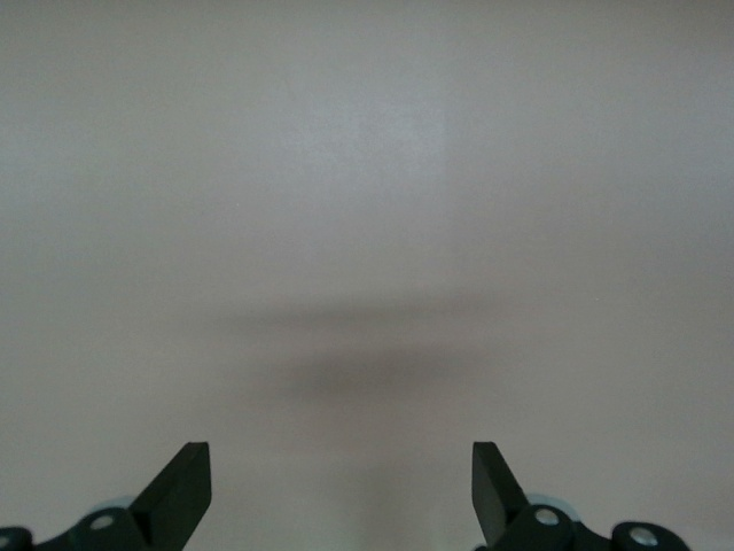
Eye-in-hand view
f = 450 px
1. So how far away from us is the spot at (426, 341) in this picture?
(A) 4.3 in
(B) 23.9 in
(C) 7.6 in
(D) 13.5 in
(B)
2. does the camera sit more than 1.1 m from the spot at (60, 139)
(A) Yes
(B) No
(B)
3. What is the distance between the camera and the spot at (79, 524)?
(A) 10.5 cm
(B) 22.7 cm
(A)
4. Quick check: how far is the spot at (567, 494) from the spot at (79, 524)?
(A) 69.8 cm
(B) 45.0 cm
(A)
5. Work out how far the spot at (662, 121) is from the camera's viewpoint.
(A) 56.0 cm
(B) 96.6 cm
(A)
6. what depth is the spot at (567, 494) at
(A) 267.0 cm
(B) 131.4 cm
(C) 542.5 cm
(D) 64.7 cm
(D)
